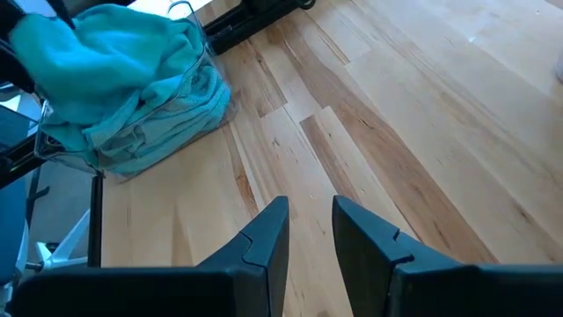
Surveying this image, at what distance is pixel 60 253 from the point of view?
4.464 ft

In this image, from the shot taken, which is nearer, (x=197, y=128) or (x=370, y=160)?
(x=370, y=160)

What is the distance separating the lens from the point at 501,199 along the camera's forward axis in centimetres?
24.7

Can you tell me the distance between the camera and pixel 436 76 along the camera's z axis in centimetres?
32.7

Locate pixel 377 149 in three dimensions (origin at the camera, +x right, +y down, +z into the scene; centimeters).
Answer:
(9.8, -1.0, 31.1)

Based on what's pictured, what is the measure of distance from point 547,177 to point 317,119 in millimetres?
229

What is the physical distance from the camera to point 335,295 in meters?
0.258

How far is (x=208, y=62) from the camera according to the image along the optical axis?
0.387 m

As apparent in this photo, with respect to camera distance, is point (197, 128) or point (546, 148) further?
point (197, 128)

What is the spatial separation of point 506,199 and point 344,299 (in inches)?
6.53

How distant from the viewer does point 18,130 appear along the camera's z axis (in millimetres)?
2267

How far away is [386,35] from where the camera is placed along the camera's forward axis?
0.384m

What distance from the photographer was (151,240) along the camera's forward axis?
0.360 m

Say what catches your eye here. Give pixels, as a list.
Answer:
- clear basket [216,97]

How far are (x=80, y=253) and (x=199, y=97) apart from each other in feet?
5.057

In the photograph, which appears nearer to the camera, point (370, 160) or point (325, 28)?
point (370, 160)

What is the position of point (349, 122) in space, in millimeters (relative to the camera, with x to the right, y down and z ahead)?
(74, -45, 340)

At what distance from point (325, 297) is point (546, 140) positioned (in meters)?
0.245
